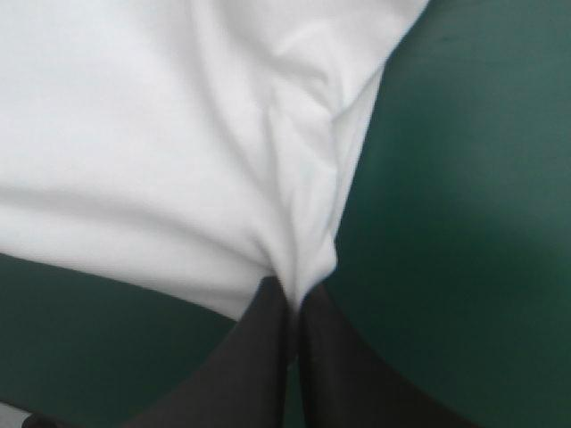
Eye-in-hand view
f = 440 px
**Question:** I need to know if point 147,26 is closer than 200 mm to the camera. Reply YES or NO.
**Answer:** YES.

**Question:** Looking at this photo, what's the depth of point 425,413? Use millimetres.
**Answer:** 62 mm.

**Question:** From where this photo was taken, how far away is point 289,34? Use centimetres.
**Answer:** 11.4 cm.

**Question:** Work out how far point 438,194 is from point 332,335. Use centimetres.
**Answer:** 5.9 cm.

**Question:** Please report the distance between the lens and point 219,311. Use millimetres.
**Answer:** 148 mm.

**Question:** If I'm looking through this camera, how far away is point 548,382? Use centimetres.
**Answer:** 13.1 cm.

